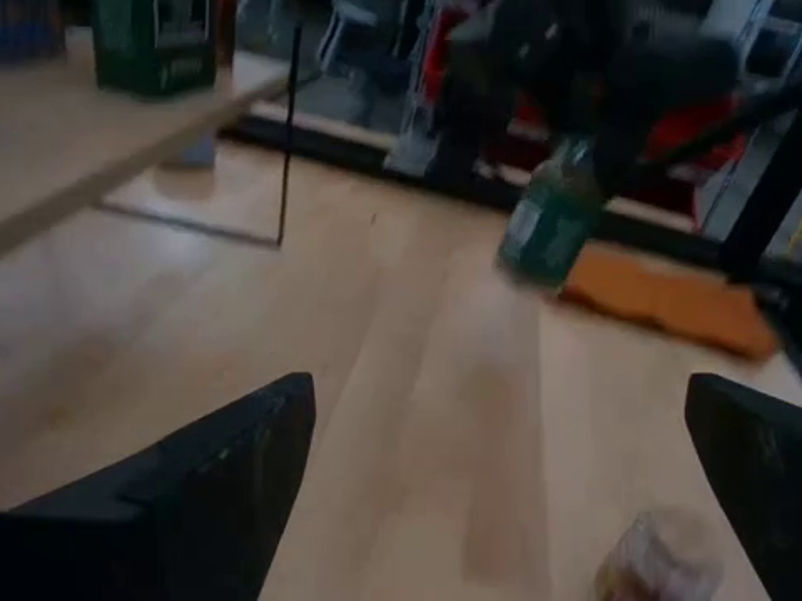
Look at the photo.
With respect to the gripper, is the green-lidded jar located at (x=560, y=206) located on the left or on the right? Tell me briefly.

Relative to the gripper, the green-lidded jar located at (x=560, y=206) is on the right.

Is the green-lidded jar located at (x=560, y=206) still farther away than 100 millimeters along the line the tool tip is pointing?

yes

